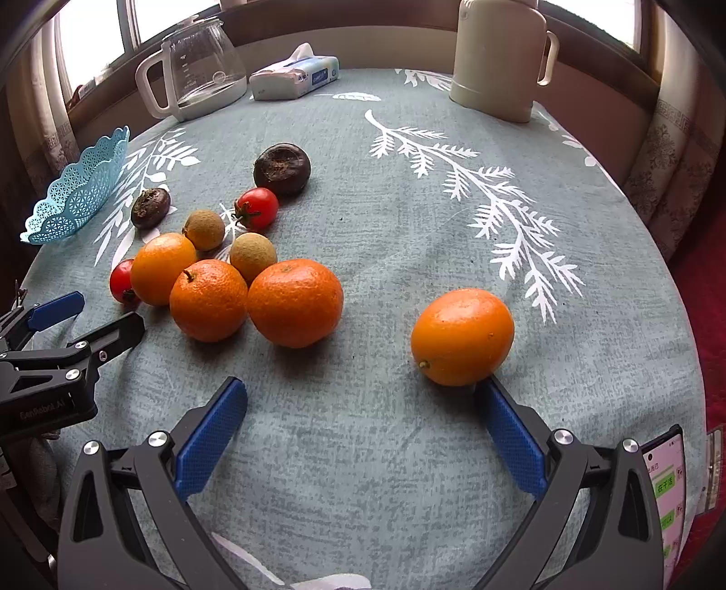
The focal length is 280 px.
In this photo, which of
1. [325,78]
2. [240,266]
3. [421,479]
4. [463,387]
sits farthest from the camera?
[325,78]

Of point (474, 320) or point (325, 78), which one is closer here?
point (474, 320)

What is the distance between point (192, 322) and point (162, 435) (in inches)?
2.22

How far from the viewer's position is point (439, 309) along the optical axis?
100 mm

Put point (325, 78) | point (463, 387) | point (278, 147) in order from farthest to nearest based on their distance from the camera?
point (325, 78) → point (278, 147) → point (463, 387)

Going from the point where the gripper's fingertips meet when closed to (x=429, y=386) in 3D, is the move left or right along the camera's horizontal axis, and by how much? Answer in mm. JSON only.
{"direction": "right", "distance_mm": 27}

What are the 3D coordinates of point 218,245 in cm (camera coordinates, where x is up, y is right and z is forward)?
(3.5, -9.1, 16.0)

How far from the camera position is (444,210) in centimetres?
16.6

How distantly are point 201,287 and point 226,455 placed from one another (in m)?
0.072

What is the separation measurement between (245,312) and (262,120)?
0.888 feet

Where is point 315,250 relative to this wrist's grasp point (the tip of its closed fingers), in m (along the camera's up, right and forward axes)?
(0.064, -0.027, 0.025)

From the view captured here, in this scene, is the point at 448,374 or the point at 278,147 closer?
the point at 448,374

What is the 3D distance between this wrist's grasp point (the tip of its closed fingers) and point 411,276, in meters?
0.055

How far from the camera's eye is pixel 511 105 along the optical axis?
26.0 centimetres

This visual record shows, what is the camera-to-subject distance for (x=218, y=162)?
0.226 metres

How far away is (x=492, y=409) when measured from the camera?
9.0cm

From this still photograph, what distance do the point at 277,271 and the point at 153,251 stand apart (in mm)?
83

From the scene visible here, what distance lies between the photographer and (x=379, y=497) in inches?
3.27

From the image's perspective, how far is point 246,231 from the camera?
167 mm

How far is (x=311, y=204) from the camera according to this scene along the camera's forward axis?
0.572ft

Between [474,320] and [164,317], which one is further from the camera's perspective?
[164,317]

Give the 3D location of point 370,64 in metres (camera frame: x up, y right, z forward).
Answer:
(0.507, 0.021, 0.443)

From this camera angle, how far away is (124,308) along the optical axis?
5.31 inches

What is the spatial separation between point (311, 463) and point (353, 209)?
144mm

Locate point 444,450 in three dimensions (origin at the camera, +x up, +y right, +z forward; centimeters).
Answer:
(-5.8, 3.2, 9.2)

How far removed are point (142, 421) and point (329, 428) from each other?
0.312ft

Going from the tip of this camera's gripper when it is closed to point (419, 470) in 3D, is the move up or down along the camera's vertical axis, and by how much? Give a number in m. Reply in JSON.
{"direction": "down", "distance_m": 0.027}
